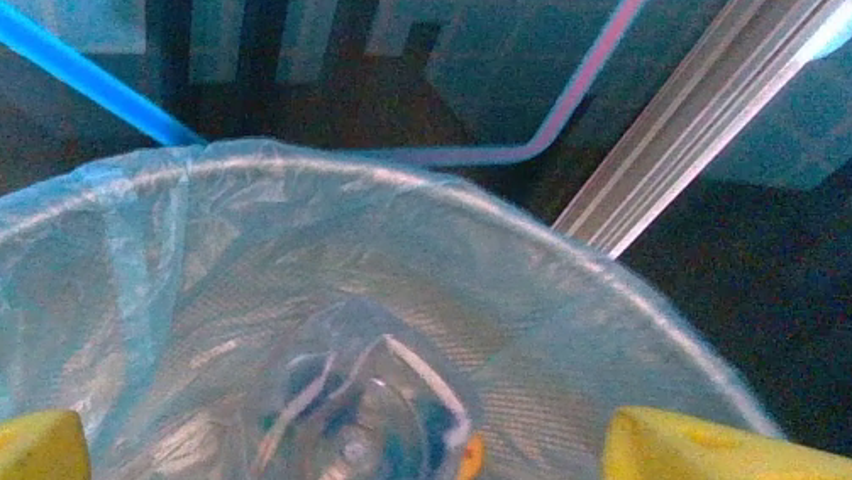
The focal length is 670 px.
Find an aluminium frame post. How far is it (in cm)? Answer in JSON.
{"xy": [705, 121], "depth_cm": 39.0}
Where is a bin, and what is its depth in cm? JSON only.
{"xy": [215, 168], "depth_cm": 19.7}
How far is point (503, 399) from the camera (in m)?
0.252
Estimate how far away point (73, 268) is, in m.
0.182
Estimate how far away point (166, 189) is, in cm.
19.1
